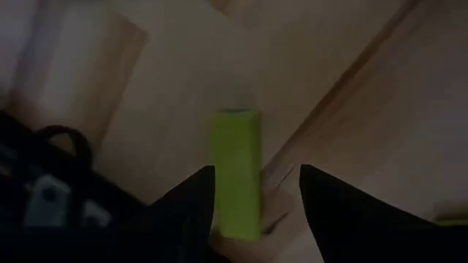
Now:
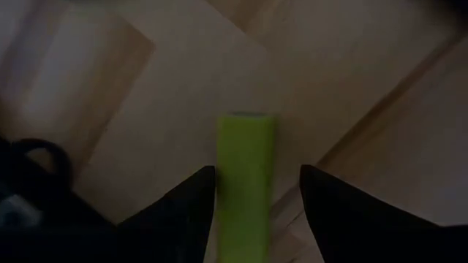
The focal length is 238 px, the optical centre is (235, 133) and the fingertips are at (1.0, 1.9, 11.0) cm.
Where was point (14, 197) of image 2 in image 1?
[46, 176]
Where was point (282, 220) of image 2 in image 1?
[275, 178]
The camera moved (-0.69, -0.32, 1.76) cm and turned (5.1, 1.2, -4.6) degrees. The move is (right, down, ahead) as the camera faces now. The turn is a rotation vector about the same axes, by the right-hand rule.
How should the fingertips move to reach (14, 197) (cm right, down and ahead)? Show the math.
Same point in image 1: (46, 176)
Lens distortion: small
Without the rotation = (46, 176) rotated by (-5.1, -1.2, 4.6) degrees = (30, 183)
Shift in x = 30 − 14 = 16 px
Pixels from centre = 30 − 235 = -205 px
Depth = (focal length × move right − pixels from centre × move ahead) ÷ shift = (238 × (-0.69) − (-205) × 1.76) ÷ 16 = (-164.22 − (-360.8)) ÷ 16 = 196.58 ÷ 16 = 12.3 cm
Right of the camera ≈ -11.6 cm
Down from the camera ≈ 3.4 cm
Offset = (right, down, depth) − fingertips = (-11.6, 3.4, 12.3) − (1.0, 1.9, 11.0) = (-12.6, 1.5, 1.3) cm
If I closed now, would that point be between the fingertips? no
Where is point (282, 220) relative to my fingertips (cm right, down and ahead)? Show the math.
Same point in image 1: (275, 178)
Lens distortion: small
Without the rotation = (275, 178) rotated by (-5.1, -1.2, 4.6) degrees = (266, 203)
Shift in y = 203 − 220 = -17 px
Pixels from centre = 203 − 133 = 70 px
Depth = (focal length × move down − pixels from centre × move ahead) ÷ shift = (238 × (-0.32) − 70 × 1.76) ÷ (-17) = (-76.16 − 123.2) ÷ (-17) = -199.36 ÷ (-17) = 11.7 cm
Right of the camera = (x − centre x) × depth ÷ focal length = (282 − 235) × 11.7 ÷ 238 = 2.3 cm
Down from the camera = (y − centre y) × depth ÷ focal length = (220 − 133) × 11.7 ÷ 238 = 4.3 cm
Offset = (right, down, depth) − fingertips = (2.3, 4.3, 11.7) − (1.0, 1.9, 11.0) = (1.3, 2.4, 0.7) cm
If I closed now, would that point be between the fingertips? no
